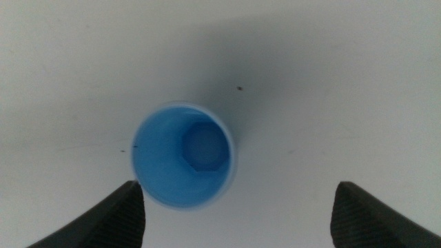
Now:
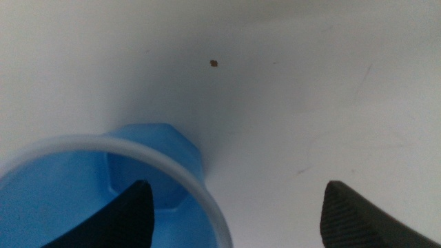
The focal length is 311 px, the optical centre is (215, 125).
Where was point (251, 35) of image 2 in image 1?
[260, 73]
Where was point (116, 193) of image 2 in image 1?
[185, 160]
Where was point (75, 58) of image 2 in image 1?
[168, 87]
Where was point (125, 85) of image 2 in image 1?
[192, 100]
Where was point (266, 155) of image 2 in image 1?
[270, 141]
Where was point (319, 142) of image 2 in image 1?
[302, 134]
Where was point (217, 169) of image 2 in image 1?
[241, 149]
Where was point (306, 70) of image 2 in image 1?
[292, 92]
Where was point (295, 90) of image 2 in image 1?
[286, 103]
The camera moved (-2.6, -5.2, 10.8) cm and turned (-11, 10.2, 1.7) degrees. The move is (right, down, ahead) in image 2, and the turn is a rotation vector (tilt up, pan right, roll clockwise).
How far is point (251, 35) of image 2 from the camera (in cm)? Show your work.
Match in image 1: (260, 73)
Lens distortion: small
With the camera's turn undone = (260, 73) rotated by (11, -10.2, -1.7) degrees = (203, 9)
Disparity in x = 203 - 251 = -48 px
Pixels from centre = 203 - 215 = -12 px
Depth = (focal length × move right - pixels from centre × move ahead) / disparity = (311 × (-2.6) - (-12) × 10.8) / (-48) = (-808.6 - (-129.6)) / (-48) = -679 / (-48) = 14.1 cm
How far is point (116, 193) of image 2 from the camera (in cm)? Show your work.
Match in image 1: (185, 160)
Lens distortion: small
With the camera's turn undone = (185, 160) rotated by (11, -10.2, -1.7) degrees = (128, 102)
Disparity in y = 102 - 193 = -91 px
Pixels from centre = 102 - 125 = -23 px
Depth = (focal length × move down - pixels from centre × move ahead) / disparity = (311 × (-5.2) - (-23) × 10.8) / (-91) = (-1617.2 - (-248.4)) / (-91) = -1368.8 / (-91) = 15.0 cm
